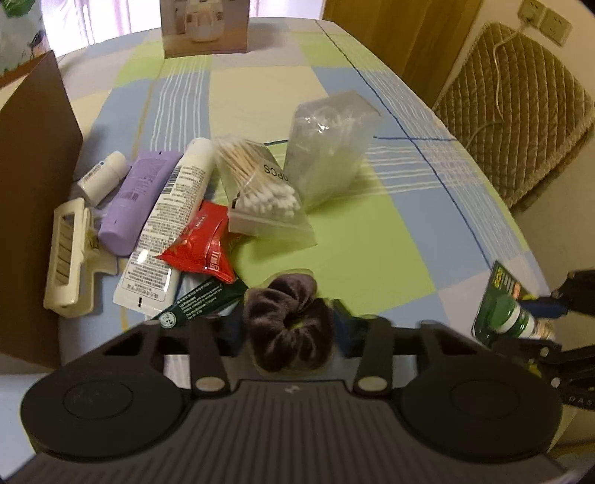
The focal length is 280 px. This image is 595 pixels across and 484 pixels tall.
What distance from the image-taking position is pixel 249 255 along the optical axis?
0.190m

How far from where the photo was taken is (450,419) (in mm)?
42

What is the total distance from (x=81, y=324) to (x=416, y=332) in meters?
0.198

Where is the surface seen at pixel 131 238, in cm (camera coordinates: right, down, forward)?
(-10.8, 0.1, 16.5)

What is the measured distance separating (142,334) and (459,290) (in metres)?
0.220

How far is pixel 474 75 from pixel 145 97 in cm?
81.8

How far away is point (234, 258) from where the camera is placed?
187 mm

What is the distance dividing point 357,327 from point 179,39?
44.0 centimetres

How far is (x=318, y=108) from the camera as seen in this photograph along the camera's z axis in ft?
0.499

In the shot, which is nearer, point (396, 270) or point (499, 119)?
point (396, 270)

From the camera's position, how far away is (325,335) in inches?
5.00

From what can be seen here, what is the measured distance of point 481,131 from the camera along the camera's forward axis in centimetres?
60.3

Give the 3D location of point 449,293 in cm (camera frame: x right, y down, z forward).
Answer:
(12.6, 4.4, 19.2)

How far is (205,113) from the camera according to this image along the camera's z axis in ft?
0.873

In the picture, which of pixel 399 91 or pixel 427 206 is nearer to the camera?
pixel 427 206

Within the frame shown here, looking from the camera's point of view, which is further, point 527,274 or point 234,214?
point 527,274

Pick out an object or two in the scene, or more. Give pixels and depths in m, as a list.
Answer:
- cotton-swab bag (260,185): 0.174 m
- dark scrunchie (288,328): 0.129 m

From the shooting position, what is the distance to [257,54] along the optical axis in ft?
1.176
